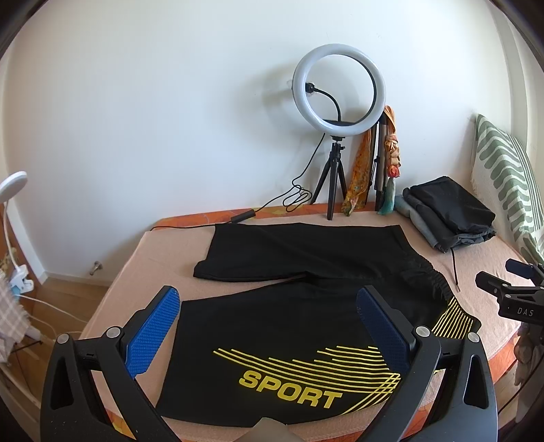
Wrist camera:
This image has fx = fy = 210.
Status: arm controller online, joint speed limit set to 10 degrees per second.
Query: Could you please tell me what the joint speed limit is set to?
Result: 10 degrees per second
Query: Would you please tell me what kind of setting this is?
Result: Indoors, in a white-walled room
Query: is the camera less than 30 inches away from the point seen at (142, 268)
Result: Yes
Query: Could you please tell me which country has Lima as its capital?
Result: Peru
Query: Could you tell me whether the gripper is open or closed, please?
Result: Open
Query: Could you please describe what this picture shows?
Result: A black garment with yellow stripes and lettering is spread out in front of black gripper parts with blue pads, with a ring light on a tripod and a folded pile of dark cloth behind it.
